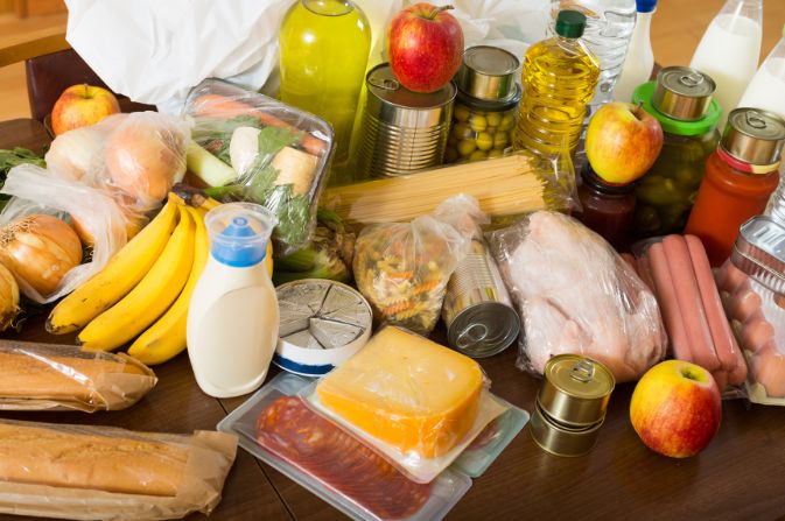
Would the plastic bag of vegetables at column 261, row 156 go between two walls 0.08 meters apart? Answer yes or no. No
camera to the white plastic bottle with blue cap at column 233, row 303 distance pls 1.33 meters
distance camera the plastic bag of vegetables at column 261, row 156 1.49 meters
